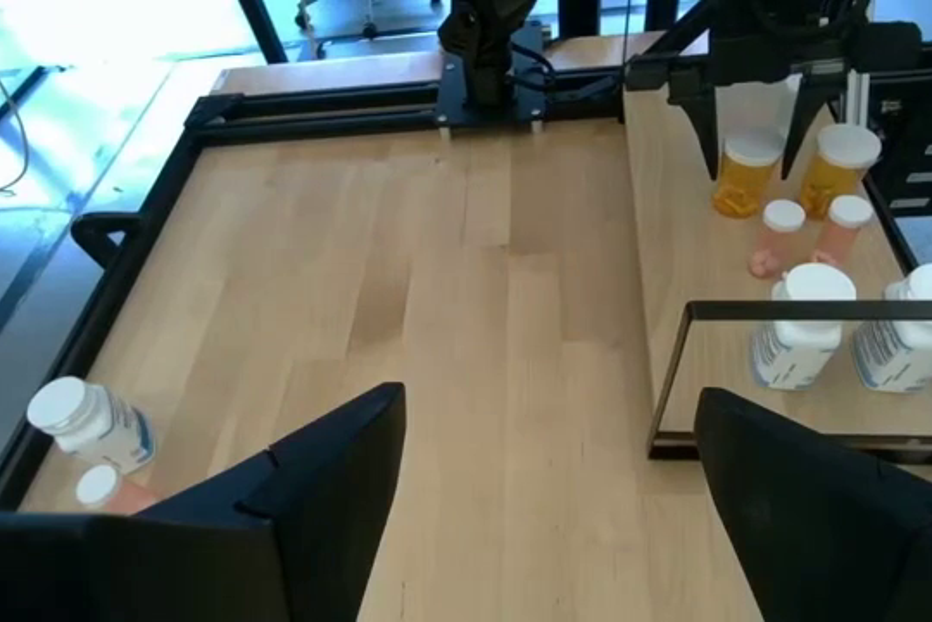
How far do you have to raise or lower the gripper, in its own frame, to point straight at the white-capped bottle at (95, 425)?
15.4 centimeters down

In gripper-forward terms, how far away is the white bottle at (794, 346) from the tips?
21.9 centimeters

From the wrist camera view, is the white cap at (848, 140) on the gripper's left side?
No

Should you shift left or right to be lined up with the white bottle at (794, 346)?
Right

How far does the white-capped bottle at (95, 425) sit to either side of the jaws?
30.3 centimeters left

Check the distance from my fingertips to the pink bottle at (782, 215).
35.2 centimeters

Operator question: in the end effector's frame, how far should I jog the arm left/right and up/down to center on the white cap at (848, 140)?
25.6 centimeters right; 3.7 centimeters up

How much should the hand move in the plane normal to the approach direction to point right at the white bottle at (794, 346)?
16.9 centimeters right; 7.8 centimeters down

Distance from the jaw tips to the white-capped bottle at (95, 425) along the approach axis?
24.9 centimeters

